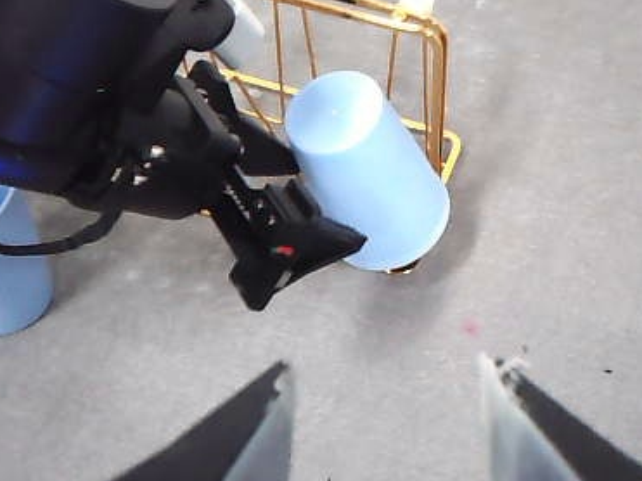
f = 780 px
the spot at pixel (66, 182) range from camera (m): 0.330
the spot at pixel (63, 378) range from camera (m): 0.488
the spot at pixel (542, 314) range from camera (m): 0.495
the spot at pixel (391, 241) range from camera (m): 0.425
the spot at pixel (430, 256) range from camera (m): 0.527
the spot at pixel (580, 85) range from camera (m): 0.617
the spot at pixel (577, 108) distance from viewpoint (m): 0.603
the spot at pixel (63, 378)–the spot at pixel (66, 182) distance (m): 0.197
